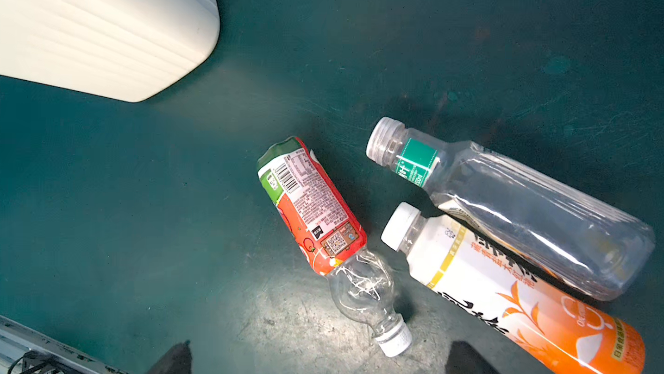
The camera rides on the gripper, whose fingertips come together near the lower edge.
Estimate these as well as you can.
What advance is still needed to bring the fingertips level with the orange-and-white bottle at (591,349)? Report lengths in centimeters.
8.5 cm
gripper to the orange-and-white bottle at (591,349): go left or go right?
right
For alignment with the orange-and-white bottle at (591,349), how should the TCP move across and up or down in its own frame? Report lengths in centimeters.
19.0 cm right, 9.7 cm down
